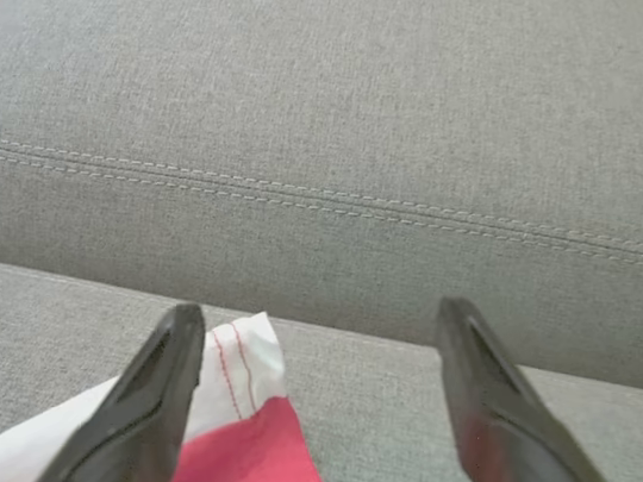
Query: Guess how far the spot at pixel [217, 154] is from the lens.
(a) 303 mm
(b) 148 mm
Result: a
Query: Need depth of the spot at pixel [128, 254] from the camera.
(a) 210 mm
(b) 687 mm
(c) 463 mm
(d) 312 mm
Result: d
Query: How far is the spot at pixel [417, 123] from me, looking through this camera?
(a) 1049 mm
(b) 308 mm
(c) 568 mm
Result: b
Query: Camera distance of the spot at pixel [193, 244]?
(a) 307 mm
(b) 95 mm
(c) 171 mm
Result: a
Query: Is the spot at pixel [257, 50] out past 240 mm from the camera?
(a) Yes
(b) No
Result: a
